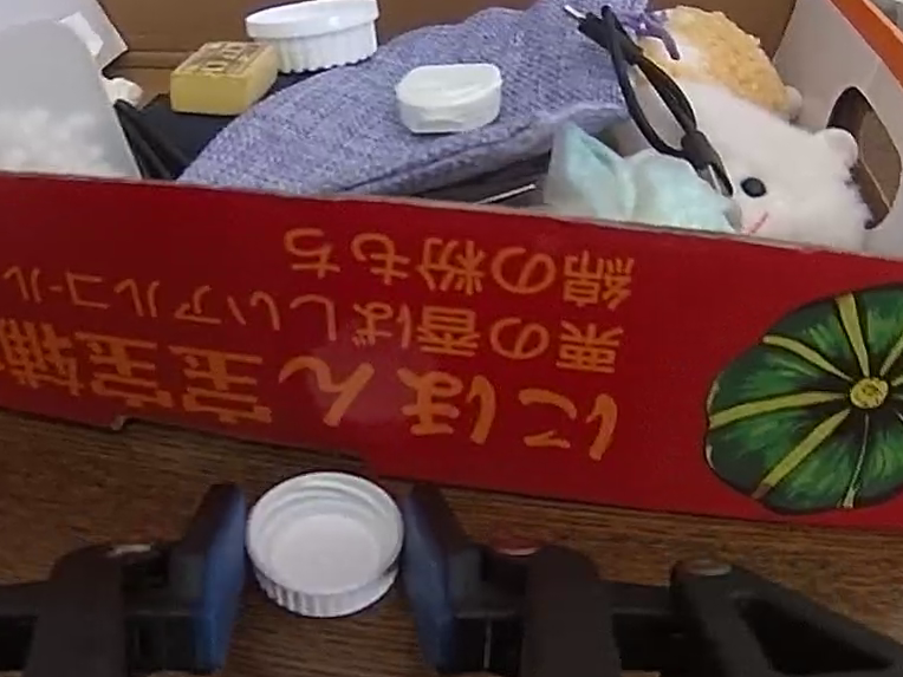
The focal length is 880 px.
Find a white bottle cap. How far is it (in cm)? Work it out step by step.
Pixel: (442, 99)
Endpoints: (397, 101), (501, 95)
Size in the image = √((501 - 397)² + (101 - 95)²) = 104 px
True size ≈ 2.7 cm
Distance = focal length · true size / size in the image = 880 · 2.7 / 104 = 22.8 cm
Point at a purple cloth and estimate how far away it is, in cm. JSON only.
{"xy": [331, 132], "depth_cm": 22.1}
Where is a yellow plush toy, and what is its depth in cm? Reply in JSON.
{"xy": [719, 52], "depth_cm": 24.7}
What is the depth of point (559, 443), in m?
0.166
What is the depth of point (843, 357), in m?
0.137
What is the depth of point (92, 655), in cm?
7.2
